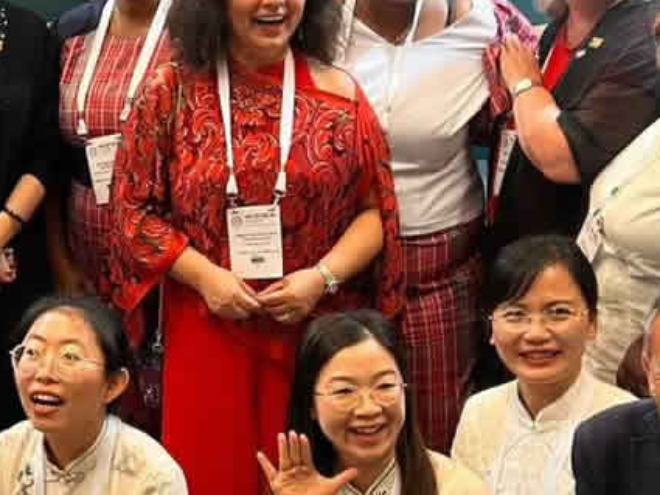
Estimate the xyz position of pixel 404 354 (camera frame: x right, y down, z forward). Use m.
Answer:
(0.19, 0.28, 3.51)

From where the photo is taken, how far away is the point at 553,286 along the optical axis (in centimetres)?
299

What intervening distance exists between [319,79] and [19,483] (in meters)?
1.29

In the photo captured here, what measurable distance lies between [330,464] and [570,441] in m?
0.52

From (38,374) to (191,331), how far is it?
0.67m

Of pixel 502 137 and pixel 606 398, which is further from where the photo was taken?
pixel 502 137

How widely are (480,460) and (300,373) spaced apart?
494 millimetres

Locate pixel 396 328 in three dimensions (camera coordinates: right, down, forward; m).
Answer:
(0.18, 0.22, 3.61)

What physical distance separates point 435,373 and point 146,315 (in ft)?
2.65

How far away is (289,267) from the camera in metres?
3.43

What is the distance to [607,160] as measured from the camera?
346 cm

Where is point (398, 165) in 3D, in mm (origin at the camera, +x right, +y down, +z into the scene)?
(181, -223, 3691)

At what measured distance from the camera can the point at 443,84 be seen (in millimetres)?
3691

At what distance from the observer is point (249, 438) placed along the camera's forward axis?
135 inches

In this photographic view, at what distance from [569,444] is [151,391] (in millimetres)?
1333

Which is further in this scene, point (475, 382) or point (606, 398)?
point (475, 382)

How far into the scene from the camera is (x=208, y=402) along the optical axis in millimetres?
3434

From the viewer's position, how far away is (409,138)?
365 cm

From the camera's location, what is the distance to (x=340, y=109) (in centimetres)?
342

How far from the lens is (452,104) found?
3693mm

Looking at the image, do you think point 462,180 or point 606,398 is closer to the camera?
point 606,398
